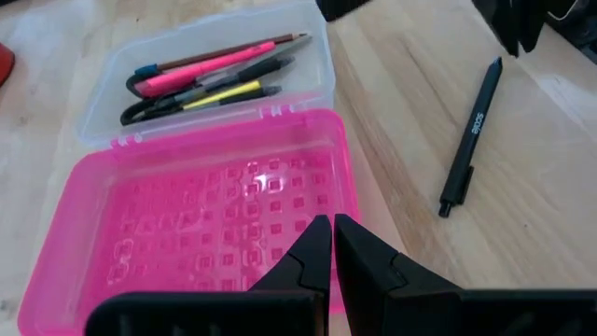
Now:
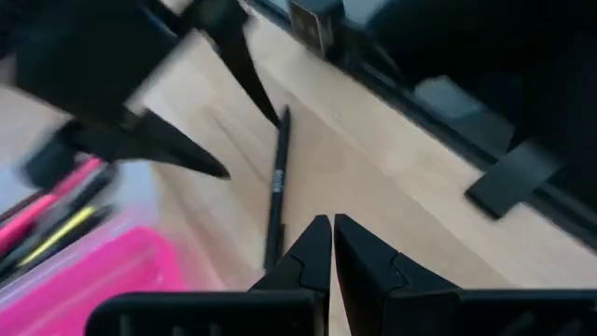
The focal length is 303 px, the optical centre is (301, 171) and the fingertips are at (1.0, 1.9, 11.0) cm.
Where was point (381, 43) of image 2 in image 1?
out of view
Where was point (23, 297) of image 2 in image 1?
[191, 131]
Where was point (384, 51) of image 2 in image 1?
out of view
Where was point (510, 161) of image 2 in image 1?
out of view
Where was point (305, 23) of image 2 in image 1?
out of view
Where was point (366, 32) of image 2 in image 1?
out of view
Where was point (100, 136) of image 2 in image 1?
out of view
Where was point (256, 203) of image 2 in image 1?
[440, 136]
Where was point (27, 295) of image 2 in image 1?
[194, 131]
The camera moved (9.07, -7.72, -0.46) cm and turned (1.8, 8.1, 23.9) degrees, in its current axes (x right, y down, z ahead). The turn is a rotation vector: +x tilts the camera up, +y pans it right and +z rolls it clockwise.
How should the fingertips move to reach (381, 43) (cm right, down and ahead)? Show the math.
In image 1: out of view, so can't triangulate
Depth: about 24.2 cm
Right of the camera = (x - centre x) * depth / focal length = (381 - 301) * 24.2 / 303 = 6.4 cm
Down from the camera = (y - centre y) * depth / focal length = (43 - 171) * 24.2 / 303 = -10.2 cm
From the fingertips = (right, down, depth) - fingertips = (6.4, -10.2, 24.2) - (1.0, 1.9, 11.0) = (5.4, -12.1, 13.2) cm
If I closed now, would that point be between the fingertips? no
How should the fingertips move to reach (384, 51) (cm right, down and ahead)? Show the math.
In image 1: out of view, so can't triangulate
Depth: about 24.0 cm
Right of the camera = (x - centre x) * depth / focal length = (384 - 301) * 24.0 / 303 = 6.6 cm
Down from the camera = (y - centre y) * depth / focal length = (51 - 171) * 24.0 / 303 = -9.5 cm
From the fingertips = (right, down, depth) - fingertips = (6.6, -9.5, 24.0) - (1.0, 1.9, 11.0) = (5.6, -11.4, 13.0) cm
If I closed now, would that point be between the fingertips? no
